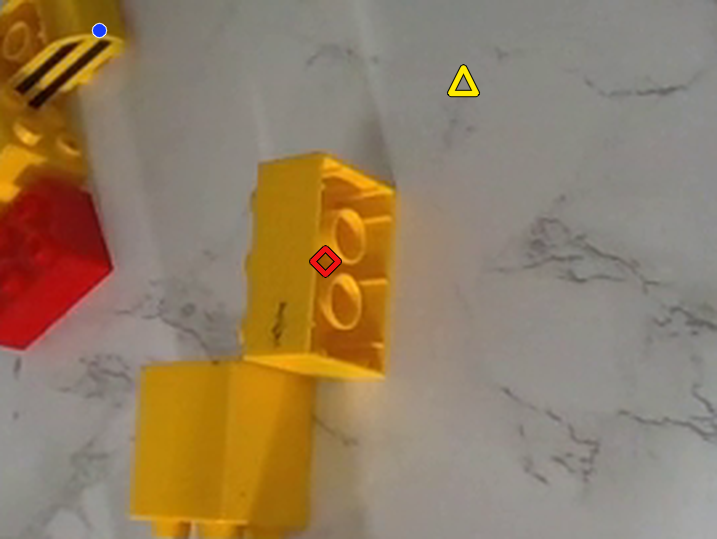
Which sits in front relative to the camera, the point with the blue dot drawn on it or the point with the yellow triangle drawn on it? the point with the yellow triangle drawn on it
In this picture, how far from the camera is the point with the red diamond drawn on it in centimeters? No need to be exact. approx. 25 centimeters
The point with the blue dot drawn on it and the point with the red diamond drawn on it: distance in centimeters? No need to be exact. approx. 14 centimeters
